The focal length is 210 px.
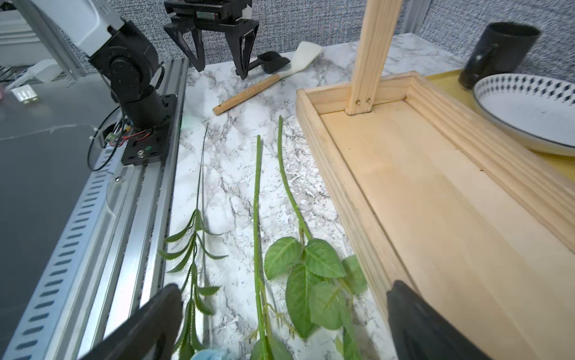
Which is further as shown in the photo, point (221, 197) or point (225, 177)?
point (225, 177)

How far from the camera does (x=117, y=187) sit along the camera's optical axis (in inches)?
12.78

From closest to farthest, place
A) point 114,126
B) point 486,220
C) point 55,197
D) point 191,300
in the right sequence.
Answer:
point 191,300 → point 486,220 → point 55,197 → point 114,126

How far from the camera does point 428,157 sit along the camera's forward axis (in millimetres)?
336

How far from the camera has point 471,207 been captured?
27.8 centimetres

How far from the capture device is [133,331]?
65mm

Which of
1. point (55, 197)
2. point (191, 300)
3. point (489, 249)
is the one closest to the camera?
point (191, 300)

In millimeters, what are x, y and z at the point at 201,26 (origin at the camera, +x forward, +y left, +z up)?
(291, 121, 200)

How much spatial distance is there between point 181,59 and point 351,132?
0.570 m

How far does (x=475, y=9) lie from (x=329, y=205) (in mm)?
666

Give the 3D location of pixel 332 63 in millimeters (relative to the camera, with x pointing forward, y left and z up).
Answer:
(585, -124, 300)

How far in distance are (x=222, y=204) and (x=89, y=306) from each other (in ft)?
0.550

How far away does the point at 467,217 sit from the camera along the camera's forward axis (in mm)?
270

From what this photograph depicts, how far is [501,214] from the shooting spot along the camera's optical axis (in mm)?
269

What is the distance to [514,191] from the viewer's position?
27.4cm

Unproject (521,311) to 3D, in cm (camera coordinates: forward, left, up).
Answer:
(20.8, -22.1, -11.6)

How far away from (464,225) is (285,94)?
0.392 metres

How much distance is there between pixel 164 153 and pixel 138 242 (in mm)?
154

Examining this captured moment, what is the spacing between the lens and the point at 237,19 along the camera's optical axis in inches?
11.48

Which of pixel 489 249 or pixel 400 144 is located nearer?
pixel 489 249

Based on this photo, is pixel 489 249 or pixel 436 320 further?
pixel 489 249

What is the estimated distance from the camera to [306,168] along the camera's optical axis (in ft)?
1.110

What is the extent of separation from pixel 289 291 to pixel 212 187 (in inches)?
7.29
